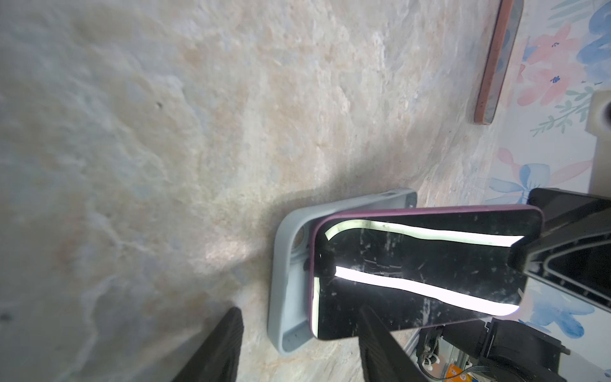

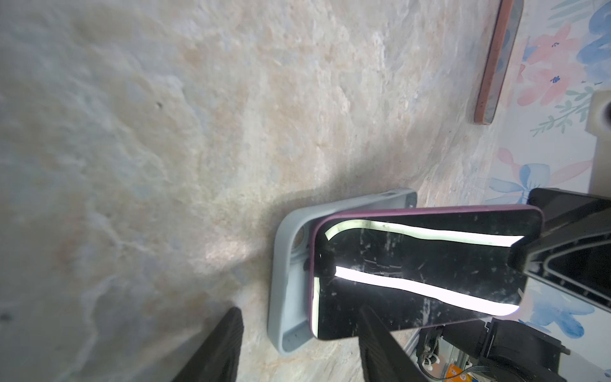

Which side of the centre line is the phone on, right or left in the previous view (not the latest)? right
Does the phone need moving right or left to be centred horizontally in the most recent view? left
